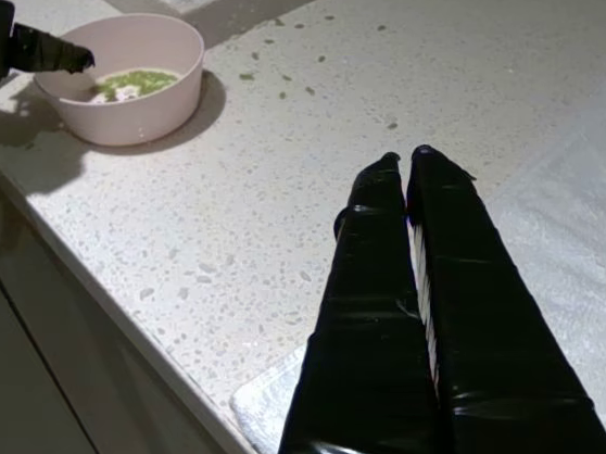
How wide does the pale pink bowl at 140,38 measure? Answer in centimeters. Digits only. 11.8
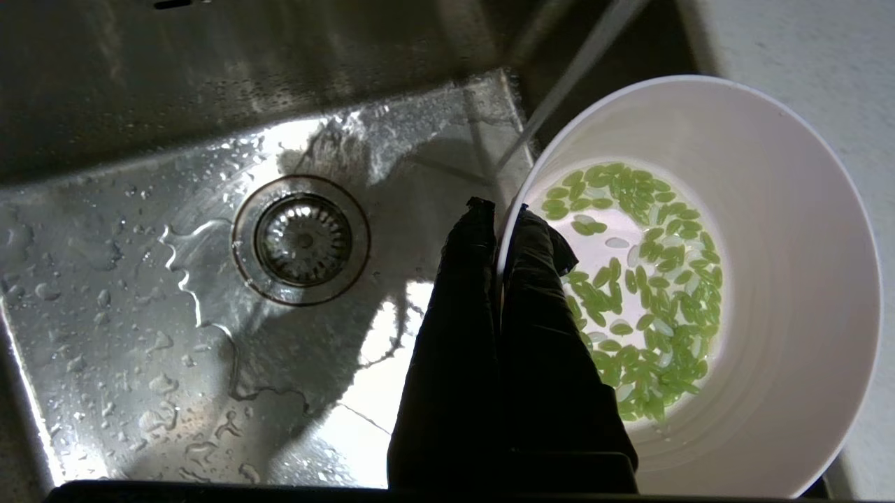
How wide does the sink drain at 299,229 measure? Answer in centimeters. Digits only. 11.7
